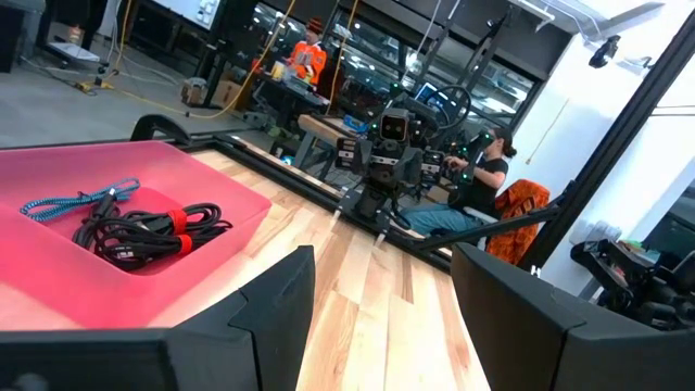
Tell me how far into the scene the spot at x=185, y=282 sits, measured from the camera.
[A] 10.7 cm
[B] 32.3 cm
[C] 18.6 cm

B

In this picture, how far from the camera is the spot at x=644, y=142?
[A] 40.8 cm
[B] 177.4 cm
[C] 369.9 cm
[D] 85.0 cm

C

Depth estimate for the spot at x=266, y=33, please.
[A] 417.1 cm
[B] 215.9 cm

A

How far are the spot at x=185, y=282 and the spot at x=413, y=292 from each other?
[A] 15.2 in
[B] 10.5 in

A

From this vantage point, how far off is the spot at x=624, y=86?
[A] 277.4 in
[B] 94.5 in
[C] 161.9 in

C

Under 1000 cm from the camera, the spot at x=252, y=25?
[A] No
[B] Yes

B

